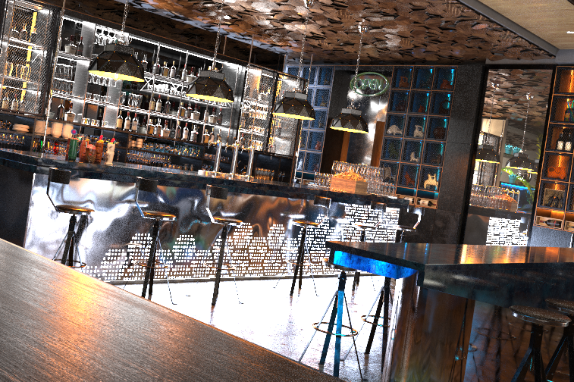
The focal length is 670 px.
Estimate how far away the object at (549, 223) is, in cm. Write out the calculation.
Edges: (536, 220), (562, 224)
Physical size: about 40.5 cm
Apparent size = sqrt((562 - 536)^2 + (224 - 220)^2) = 26 px
Distance = focal length * physical size / apparent size = 670 * 40.5 / 26 = 1043.7 cm
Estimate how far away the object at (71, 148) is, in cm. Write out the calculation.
Edges: (73, 135), (71, 161)
Physical size: about 24.6 cm
Apparent size = sqrt((73 - 71)^2 + (161 - 135)^2) = 26 px
Distance = focal length * physical size / apparent size = 670 * 24.6 / 26 = 633.9 cm
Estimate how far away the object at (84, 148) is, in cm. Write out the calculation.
Edges: (85, 136), (81, 162)
Physical size: about 25.9 cm
Apparent size = sqrt((85 - 81)^2 + (162 - 136)^2) = 26 px
Distance = focal length * physical size / apparent size = 670 * 25.9 / 26 = 667.4 cm
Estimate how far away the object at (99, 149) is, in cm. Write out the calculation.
Edges: (100, 135), (99, 163)
Physical size: about 27.6 cm
Apparent size = sqrt((100 - 99)^2 + (163 - 135)^2) = 28 px
Distance = focal length * physical size / apparent size = 670 * 27.6 / 28 = 660.4 cm
